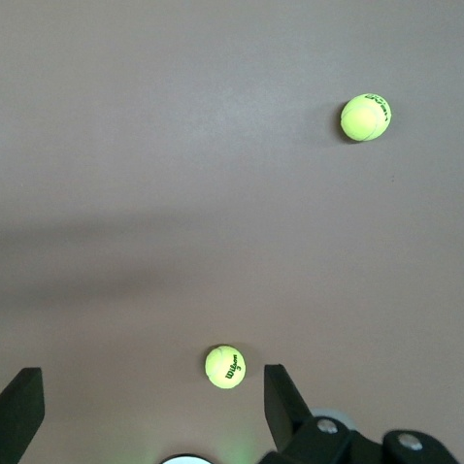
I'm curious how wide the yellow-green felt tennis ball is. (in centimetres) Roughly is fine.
~7 centimetres

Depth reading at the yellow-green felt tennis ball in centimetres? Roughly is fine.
~61 centimetres

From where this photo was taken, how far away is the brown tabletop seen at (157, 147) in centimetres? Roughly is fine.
~60 centimetres

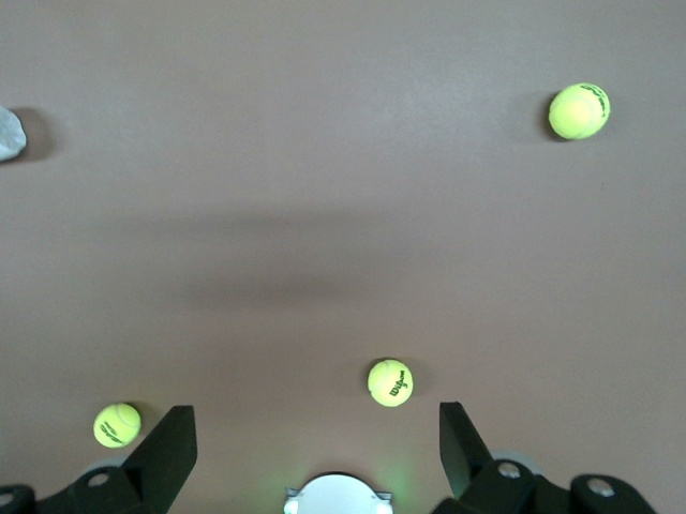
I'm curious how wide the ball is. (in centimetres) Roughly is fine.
~7 centimetres

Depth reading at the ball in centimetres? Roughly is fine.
~60 centimetres

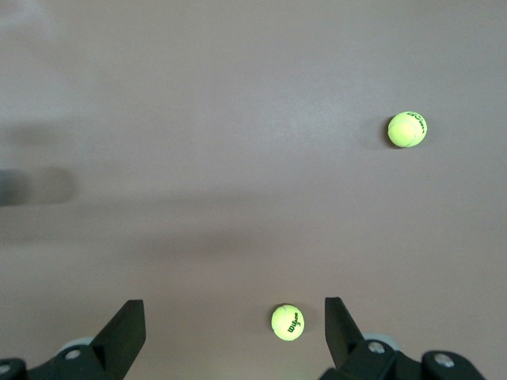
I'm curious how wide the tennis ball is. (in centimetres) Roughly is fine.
~7 centimetres

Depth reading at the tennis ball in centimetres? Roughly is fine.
~61 centimetres

